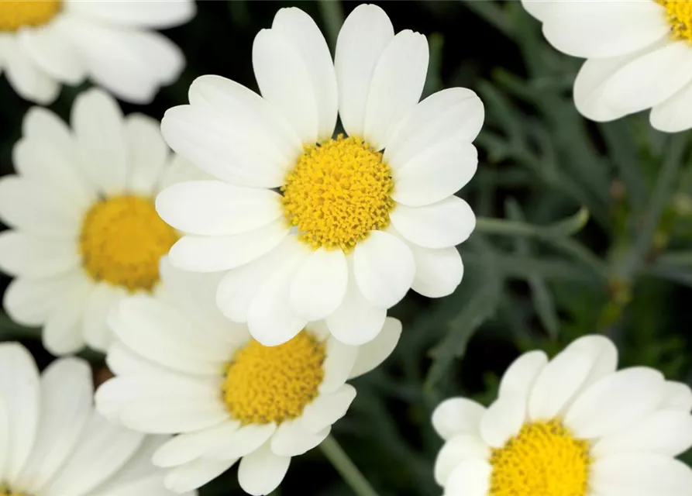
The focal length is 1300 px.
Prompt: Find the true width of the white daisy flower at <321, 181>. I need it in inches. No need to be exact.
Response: around 2 inches

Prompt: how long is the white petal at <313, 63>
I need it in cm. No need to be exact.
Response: around 2 centimeters

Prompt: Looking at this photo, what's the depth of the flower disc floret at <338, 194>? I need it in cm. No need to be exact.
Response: around 17 centimeters

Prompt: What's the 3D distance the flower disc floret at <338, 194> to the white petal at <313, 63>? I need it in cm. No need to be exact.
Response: around 2 centimeters

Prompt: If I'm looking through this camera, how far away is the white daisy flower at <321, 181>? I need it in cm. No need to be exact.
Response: around 18 centimeters

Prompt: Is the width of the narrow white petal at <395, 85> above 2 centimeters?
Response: no

